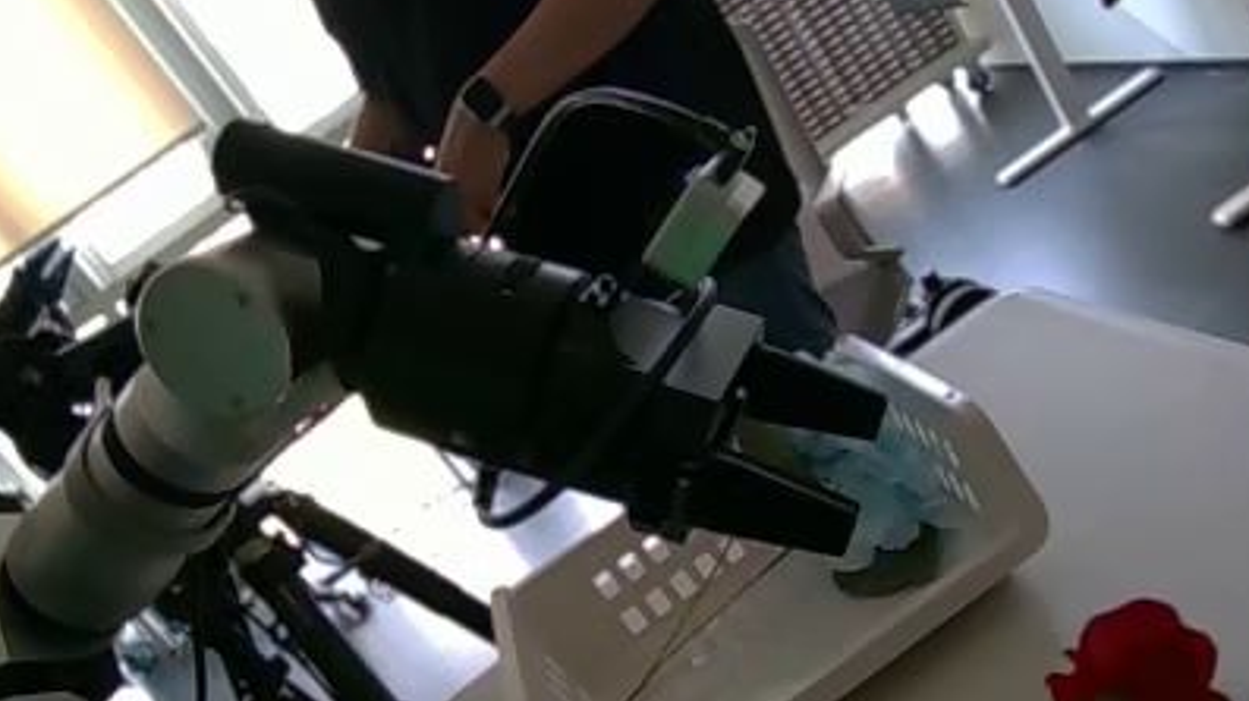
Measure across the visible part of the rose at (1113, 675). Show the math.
Physical size ≈ 7.9 cm
Edge pixels: (1048, 678), (1212, 672)
Size in pixels = √((1212 - 1048)² + (678 - 672)²) = 164 px
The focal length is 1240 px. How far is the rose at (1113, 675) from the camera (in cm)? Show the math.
Depth = focal length × physical size / size in pixels = 1240 × 7.9 / 164 = 59.7 cm
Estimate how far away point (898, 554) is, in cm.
89.9
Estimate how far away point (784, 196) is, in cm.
141.8
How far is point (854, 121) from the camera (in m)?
4.550
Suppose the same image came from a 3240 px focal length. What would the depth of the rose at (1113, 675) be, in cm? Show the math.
Depth = focal length × physical size / size in pixels = 3240 × 7.9 / 164 = 156.1 cm
